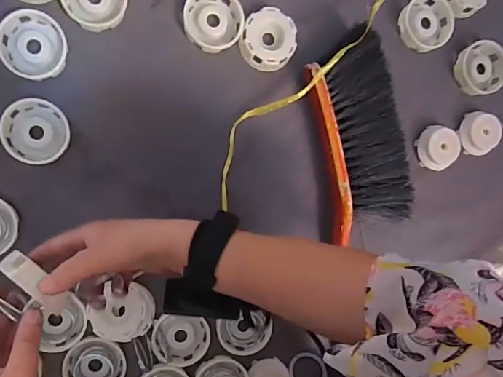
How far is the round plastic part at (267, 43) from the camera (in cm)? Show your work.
Edges: (267, 6), (267, 72)
Real span ≈ 7.1 cm
Span in the image = 72 - 6 = 66 px
Focal length ≈ 420 px
Distance = focal length × real span / span in the image = 420 × 7.1 / 66 = 45.2 cm
